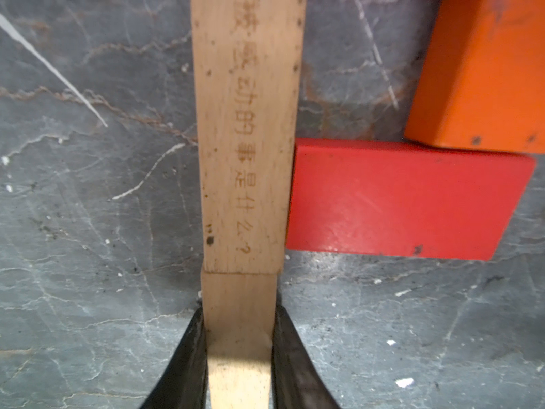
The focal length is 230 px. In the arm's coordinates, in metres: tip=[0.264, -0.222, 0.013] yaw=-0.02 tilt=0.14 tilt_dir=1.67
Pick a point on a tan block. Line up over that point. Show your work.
Tan block: at (238, 307)
Where the gripper would land: (241, 324)
Offset right in the image ≈ 0.000 m
Offset up in the image ≈ 0.022 m
Image right, in the arm's axes = (cos(yaw), sin(yaw)) = (cos(-0.02), sin(-0.02)) = (1.000, -0.020)
Image up, in the arm's axes = (-sin(yaw), cos(yaw)) = (0.020, 1.000)
Move = offset right × image right + offset up × image up = 0.000 × (1.000, -0.020) + 0.022 × (0.020, 1.000) = (0.000, 0.022) m
Target = tip + move = (0.264, -0.222) + (0.000, 0.022) = (0.264, -0.200) m
Length of the move = √(0.000² + 0.022²) = 0.022 m
Lined up before the move (within 0.02 m)? 0.022 ≥ 0.02, so no
